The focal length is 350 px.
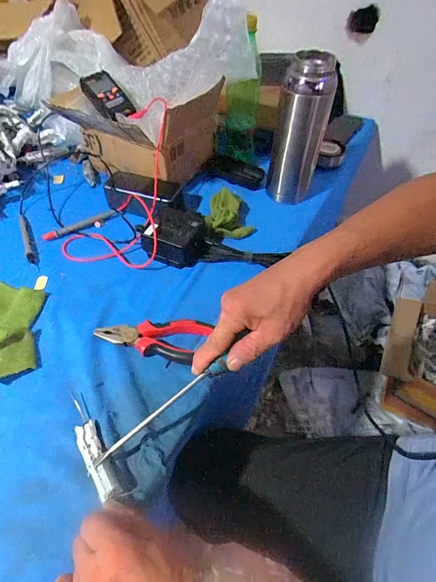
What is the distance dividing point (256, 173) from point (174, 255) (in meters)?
0.259

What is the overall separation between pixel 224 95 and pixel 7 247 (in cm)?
47.0

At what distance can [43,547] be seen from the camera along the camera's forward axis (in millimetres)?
306

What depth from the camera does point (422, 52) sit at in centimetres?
78.3

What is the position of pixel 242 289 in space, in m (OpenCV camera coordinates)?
(0.023, -0.002, 0.334)

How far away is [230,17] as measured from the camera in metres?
0.528

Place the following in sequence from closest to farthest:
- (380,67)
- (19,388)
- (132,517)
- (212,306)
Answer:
(132,517)
(19,388)
(212,306)
(380,67)

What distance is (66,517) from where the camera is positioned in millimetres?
321

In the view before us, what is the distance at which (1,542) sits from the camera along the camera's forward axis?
0.309m

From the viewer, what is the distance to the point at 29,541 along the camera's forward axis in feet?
1.014

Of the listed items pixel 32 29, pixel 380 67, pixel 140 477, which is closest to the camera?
pixel 140 477

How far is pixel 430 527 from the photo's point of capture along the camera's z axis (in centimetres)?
33.2

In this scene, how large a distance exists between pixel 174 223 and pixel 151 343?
0.198 m

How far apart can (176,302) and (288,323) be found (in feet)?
0.686

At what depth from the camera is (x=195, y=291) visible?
0.505m

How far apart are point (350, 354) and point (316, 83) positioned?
812 mm

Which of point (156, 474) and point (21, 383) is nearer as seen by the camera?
point (156, 474)

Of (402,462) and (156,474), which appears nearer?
(156,474)

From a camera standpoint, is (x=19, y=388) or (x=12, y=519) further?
(x=19, y=388)

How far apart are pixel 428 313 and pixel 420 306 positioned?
0.041 meters

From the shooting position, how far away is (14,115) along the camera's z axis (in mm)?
698

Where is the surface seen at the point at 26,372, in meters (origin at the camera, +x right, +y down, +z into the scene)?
(-0.231, 0.099, 0.408)

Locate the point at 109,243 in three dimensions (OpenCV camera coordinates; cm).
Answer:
(-17.5, -7.6, 55.5)
